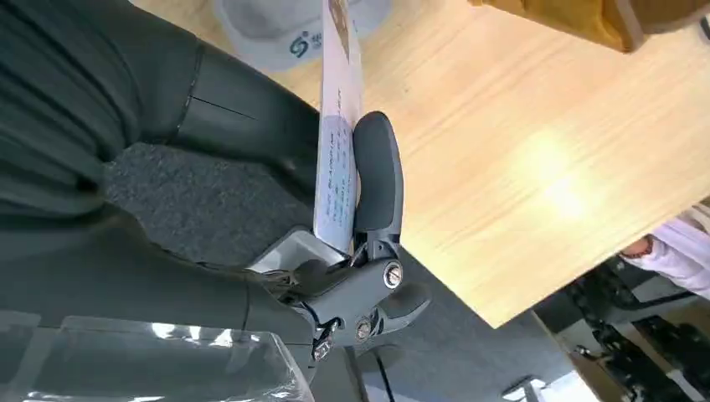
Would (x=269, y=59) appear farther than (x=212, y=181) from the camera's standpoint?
No

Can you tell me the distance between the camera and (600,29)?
11.6 cm

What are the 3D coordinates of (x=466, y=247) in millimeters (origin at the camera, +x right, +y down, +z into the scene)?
(116, 46, 380)

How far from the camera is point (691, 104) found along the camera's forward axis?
0.338m

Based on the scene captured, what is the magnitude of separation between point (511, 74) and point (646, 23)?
16.1 centimetres

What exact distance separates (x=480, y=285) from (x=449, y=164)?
0.643ft

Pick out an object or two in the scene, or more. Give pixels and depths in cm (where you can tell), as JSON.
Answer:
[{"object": "white printed card", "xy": [339, 126]}, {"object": "wooden tabletop", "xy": [519, 167], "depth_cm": 32.9}, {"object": "grey sensor", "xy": [285, 34], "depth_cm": 17.6}]

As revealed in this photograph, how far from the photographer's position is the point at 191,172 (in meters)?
1.068

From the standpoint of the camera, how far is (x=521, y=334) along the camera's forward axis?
7.996ft

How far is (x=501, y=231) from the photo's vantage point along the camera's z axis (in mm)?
379

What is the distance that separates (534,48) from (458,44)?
0.062 metres

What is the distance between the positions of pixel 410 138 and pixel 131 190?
3.414 ft

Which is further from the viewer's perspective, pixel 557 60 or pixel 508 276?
pixel 508 276

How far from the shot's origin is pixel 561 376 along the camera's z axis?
3.230m

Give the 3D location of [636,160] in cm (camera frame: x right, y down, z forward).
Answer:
(28.8, -4.4, 36.8)

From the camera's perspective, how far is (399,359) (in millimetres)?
2170

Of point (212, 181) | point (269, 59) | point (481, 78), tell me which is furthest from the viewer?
point (212, 181)

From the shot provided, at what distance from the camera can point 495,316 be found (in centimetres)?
49.3
